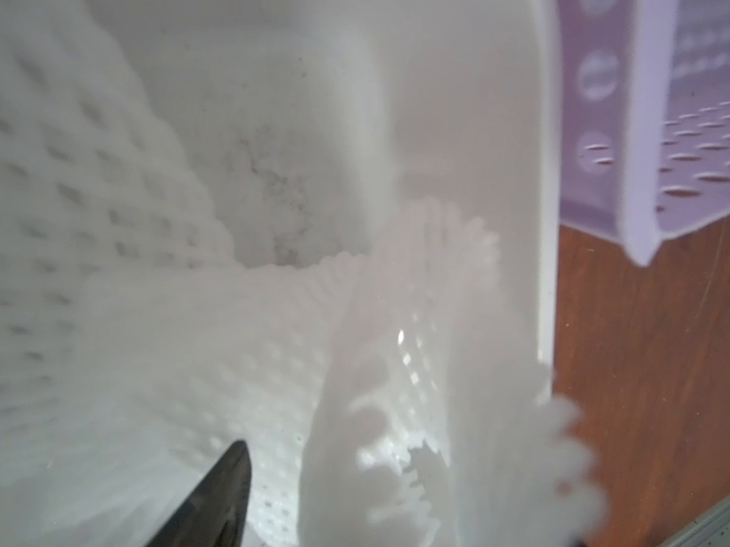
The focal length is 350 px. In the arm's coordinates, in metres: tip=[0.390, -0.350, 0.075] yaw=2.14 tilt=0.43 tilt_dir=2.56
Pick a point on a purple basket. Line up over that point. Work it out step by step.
Purple basket: at (714, 30)
Going straight down, the gripper lands at: (316, 348)
Error right in the image ≈ 0.204 m
Error up in the image ≈ 0.125 m
Image right, in the arm's axes = (cos(yaw), sin(yaw)) = (cos(2.14), sin(2.14)) = (-0.539, 0.842)
Image up, in the arm's axes = (-sin(yaw), cos(yaw)) = (-0.842, -0.539)
Move = error right × image right + error up × image up = 0.204 × (-0.539, 0.842) + 0.125 × (-0.842, -0.539) = (-0.215, 0.104) m
Goal = tip + move = (0.390, -0.350) + (-0.215, 0.104) = (0.175, -0.246) m
Length of the move = √((-0.215)² + 0.104²) = 0.239 m
Lined up to begin with (within 0.02 m)? 0.239 ≥ 0.02, so no
